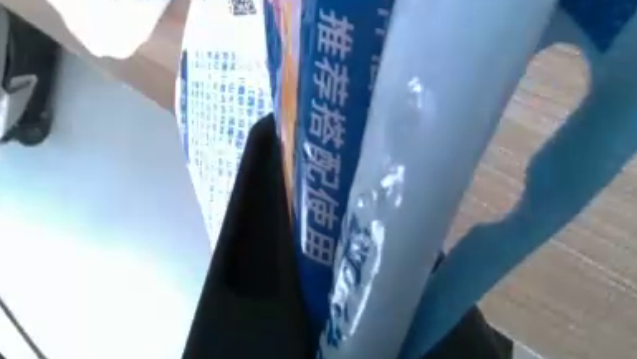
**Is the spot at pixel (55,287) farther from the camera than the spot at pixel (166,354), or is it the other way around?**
I think the spot at pixel (55,287).

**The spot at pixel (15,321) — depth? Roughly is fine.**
Around 2.1 m.

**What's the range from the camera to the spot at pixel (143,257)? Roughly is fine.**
About 1.7 m.

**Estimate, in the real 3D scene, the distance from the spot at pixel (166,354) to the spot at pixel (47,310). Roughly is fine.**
Around 0.7 m, point to point.

